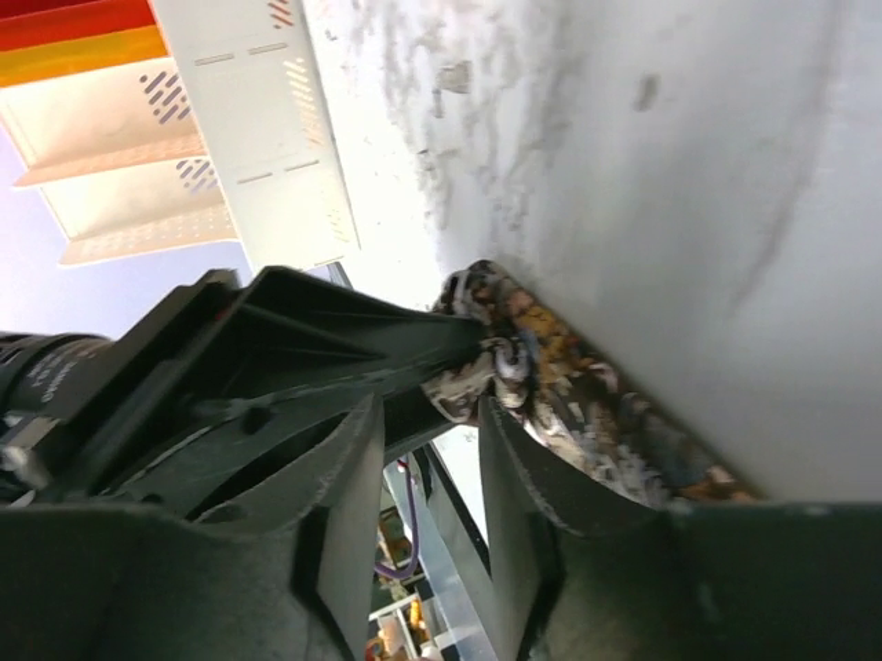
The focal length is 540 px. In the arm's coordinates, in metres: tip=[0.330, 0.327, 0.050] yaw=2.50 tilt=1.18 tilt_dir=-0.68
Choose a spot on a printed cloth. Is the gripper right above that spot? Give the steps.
Printed cloth: at (580, 406)
Going straight down, the gripper lands at: (431, 406)
Offset right in the picture ≈ 0.020 m
Offset up in the picture ≈ 0.009 m
Picture right, in the arm's axes = (cos(yaw), sin(yaw)) = (cos(2.50), sin(2.50)) = (-0.801, 0.598)
Picture up, in the arm's axes = (-sin(yaw), cos(yaw)) = (-0.598, -0.801)
Move = offset right · picture right + offset up · picture up = 0.020 · (-0.801, 0.598) + 0.009 · (-0.598, -0.801) = (-0.021, 0.005) m
Goal = tip + move = (0.330, 0.327) + (-0.021, 0.005) = (0.309, 0.332) m
Length of the move = √((-0.021)² + 0.005²) = 0.022 m
Lined up (within 0.02 m)? 0.022 ≥ 0.02, so no
